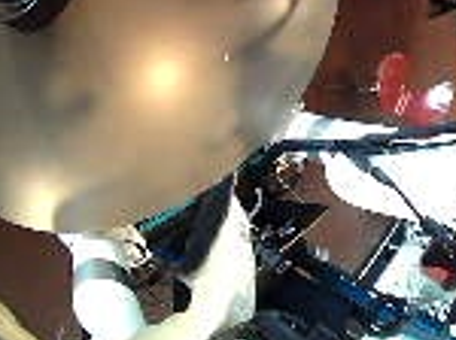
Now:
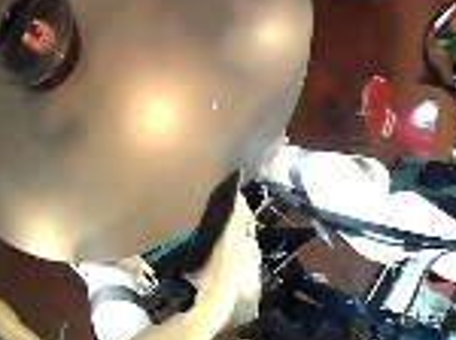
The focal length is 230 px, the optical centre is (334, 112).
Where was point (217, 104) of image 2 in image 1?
[229, 56]
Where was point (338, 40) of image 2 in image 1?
[358, 13]
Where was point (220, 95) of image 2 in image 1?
[233, 46]
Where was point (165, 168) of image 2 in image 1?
[167, 125]
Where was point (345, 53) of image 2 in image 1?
[363, 26]
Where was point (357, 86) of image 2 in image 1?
[373, 62]
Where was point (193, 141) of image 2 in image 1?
[201, 96]
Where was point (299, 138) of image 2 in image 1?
[314, 108]
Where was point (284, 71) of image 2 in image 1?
[308, 29]
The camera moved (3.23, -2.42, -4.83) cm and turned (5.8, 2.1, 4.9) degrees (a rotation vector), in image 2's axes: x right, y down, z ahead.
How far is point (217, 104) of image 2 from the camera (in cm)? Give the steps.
In image 1: (229, 56)
Lens distortion: too large to triangulate
Depth ≈ 39.5 cm
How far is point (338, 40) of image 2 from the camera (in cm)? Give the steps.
In image 1: (358, 13)
Lens distortion: too large to triangulate
Depth ≈ 194.3 cm
